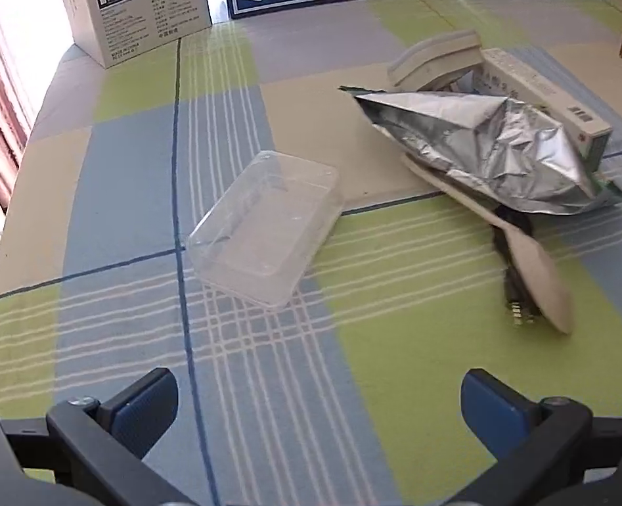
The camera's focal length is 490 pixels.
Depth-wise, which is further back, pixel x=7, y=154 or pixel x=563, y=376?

pixel x=7, y=154

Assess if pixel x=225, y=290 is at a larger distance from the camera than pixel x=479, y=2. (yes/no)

no

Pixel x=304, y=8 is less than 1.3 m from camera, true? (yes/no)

yes

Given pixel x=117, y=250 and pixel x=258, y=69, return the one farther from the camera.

pixel x=258, y=69

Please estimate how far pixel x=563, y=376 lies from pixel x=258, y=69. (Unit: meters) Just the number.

0.353

